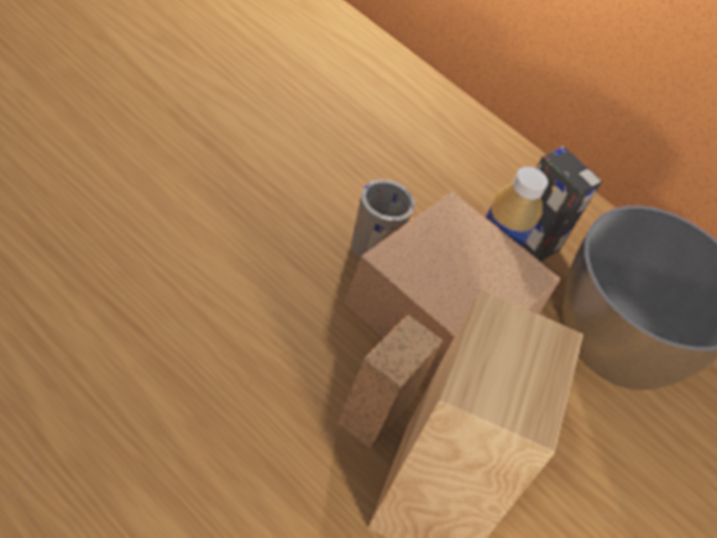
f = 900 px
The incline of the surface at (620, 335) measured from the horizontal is 87°.
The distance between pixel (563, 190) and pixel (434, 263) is 6.5 inches.
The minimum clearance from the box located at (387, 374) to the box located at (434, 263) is 1.3 inches.
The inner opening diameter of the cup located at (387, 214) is 1.8 inches.
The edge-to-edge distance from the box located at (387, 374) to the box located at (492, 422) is 0.4 inches.
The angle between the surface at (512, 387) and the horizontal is 0°.
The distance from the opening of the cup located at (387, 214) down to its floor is 2.7 inches.
